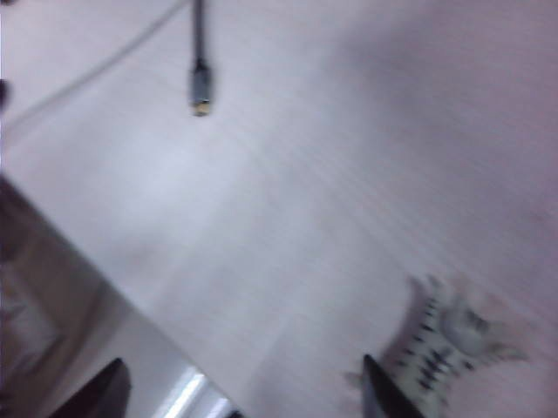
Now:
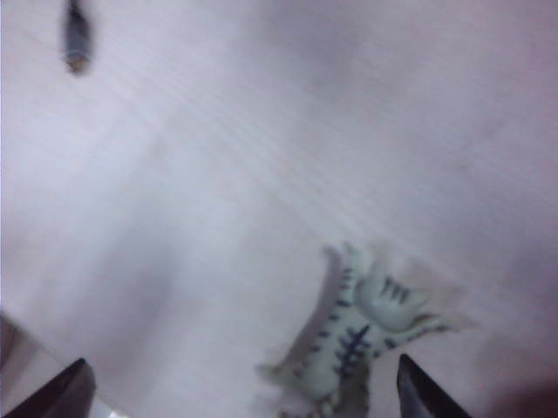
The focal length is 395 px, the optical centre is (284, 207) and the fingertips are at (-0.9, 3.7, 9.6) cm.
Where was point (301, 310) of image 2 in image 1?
[386, 329]
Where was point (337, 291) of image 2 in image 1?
[422, 317]
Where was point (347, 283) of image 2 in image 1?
[431, 311]
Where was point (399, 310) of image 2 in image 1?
[479, 339]
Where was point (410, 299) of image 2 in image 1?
[488, 330]
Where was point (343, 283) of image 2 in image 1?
[428, 311]
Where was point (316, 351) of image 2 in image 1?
[401, 365]
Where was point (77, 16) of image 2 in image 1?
[202, 68]
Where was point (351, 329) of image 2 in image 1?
[435, 351]
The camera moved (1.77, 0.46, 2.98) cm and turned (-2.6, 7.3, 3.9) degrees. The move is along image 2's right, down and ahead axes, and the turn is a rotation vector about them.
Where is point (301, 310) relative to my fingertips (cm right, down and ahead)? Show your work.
Match in image 1: (386, 329)
Lens distortion: small
Corrected for the turn = (386, 329) rotated by (2.6, -7.3, -3.9) degrees = (340, 302)
Shift in x = 340 - 301 = 39 px
Pixels from centre = 340 - 284 = 56 px
Depth = (focal length * move right - pixels from centre * move ahead) / shift = (395 * 1.77 - 56 * 2.98) / 39 = (699.15 - 166.88) / 39 = 532.27 / 39 = 13.6 cm
Right of the camera = (x - centre x) * depth / focal length = (301 - 284) * 13.6 / 395 = 0.6 cm
Down from the camera = (y - centre y) * depth / focal length = (310 - 207) * 13.6 / 395 = 3.5 cm
Offset = (right, down, depth) - fingertips = (0.6, 3.5, 13.6) - (-0.9, 3.7, 9.6) = (1.5, -0.2, 4.0) cm
Between the fingers? no
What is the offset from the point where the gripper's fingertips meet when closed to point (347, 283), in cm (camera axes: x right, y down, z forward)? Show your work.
Match in image 1: (431, 311)
Lens distortion: small
Corrected for the turn = (431, 311) rotated by (2.6, -7.3, -3.9) degrees = (381, 280)
Shift in x = 381 - 347 = 34 px
Pixels from centre = 381 - 284 = 97 px
Depth = (focal length * move right - pixels from centre * move ahead) / shift = (395 * 1.77 - 97 * 2.98) / 34 = (699.15 - 289.06) / 34 = 410.09 / 34 = 12.1 cm
Right of the camera = (x - centre x) * depth / focal length = (347 - 284) * 12.1 / 395 = 1.9 cm
Down from the camera = (y - centre y) * depth / focal length = (283 - 207) * 12.1 / 395 = 2.3 cm
Offset = (right, down, depth) - fingertips = (1.9, 2.3, 12.1) - (-0.9, 3.7, 9.6) = (2.8, -1.4, 2.5) cm
Between the fingers? no
